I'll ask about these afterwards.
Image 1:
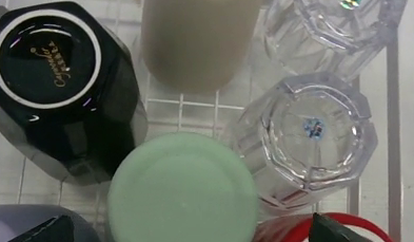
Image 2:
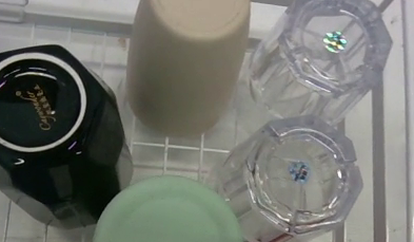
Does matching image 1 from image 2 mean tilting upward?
no
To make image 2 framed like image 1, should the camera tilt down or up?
down
